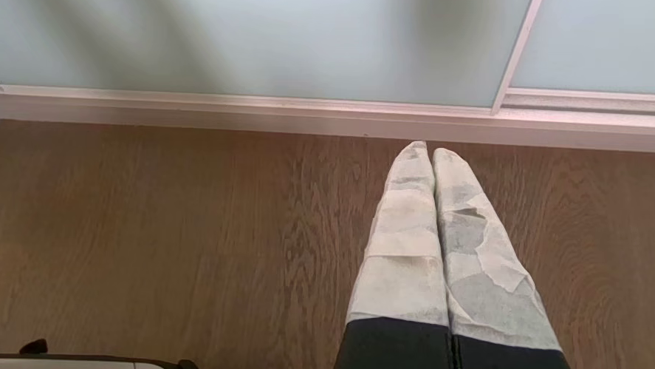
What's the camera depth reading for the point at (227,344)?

It's roughly 70.8 centimetres from the lens.

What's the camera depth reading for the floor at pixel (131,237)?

It's roughly 78.8 centimetres from the lens.

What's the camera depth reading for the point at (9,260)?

It's roughly 79.4 centimetres from the lens.

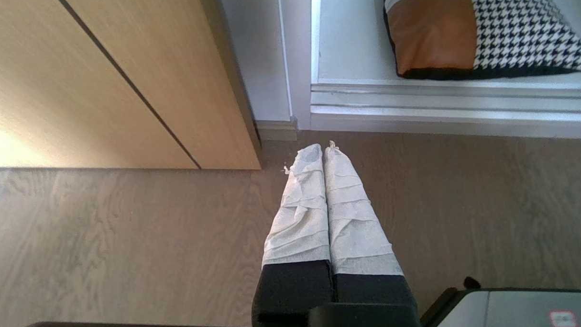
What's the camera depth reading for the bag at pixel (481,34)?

It's roughly 69.9 centimetres from the lens.

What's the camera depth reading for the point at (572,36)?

It's roughly 67.6 centimetres from the lens.

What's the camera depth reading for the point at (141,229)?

It's roughly 73.3 centimetres from the lens.

